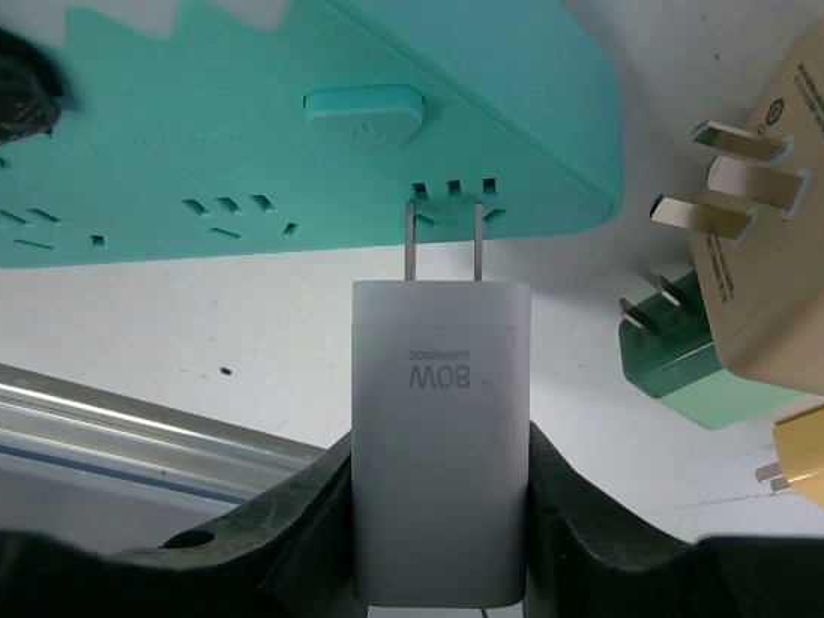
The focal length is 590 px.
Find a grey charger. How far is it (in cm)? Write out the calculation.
Location: (439, 368)
Opposite edges: (441, 281), (441, 608)
Apparent size = 608 − 281 = 327 px
Actual size ≈ 5.6 cm
Distance = focal length × actual size / apparent size = 590 × 5.6 / 327 = 10.1 cm
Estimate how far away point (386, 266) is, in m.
0.181
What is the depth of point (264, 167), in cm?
9.7
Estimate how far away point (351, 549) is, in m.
0.105
